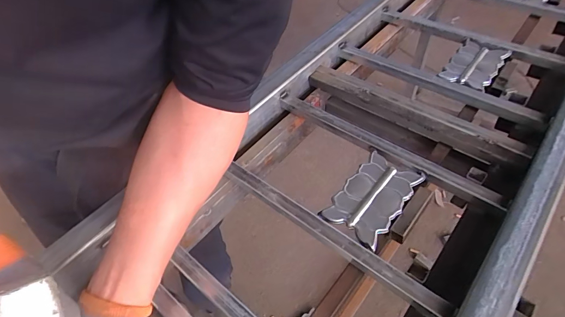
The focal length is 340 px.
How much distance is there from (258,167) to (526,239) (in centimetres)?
36.5

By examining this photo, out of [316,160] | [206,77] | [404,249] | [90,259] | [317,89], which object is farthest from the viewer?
[316,160]

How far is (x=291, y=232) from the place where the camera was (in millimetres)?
1420

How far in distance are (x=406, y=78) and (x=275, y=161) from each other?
0.932 feet

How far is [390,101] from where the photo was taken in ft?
1.82

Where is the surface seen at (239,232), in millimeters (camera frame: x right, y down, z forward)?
(-178, 303, 1393)

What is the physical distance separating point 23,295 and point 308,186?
4.636ft

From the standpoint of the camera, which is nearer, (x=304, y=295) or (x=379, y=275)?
(x=379, y=275)

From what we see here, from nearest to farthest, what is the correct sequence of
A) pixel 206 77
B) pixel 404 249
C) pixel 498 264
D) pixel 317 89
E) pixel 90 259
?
pixel 206 77, pixel 498 264, pixel 90 259, pixel 317 89, pixel 404 249

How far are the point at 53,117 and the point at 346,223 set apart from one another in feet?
1.08

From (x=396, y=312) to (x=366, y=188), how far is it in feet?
3.02

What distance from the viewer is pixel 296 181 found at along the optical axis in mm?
1640

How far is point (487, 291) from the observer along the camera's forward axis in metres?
0.34

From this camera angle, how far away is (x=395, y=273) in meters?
0.38

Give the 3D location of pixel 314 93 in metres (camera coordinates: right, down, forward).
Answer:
(0.059, -0.117, 0.616)

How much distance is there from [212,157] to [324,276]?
1016 millimetres

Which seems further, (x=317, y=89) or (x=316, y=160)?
(x=316, y=160)

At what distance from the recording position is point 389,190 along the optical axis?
450 mm

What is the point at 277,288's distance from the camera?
4.055 ft

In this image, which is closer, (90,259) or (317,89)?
(90,259)

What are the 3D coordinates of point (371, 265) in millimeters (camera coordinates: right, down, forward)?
(101, 121, 383)

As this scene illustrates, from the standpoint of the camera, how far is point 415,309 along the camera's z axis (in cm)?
37.5

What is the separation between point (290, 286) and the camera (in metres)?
1.24
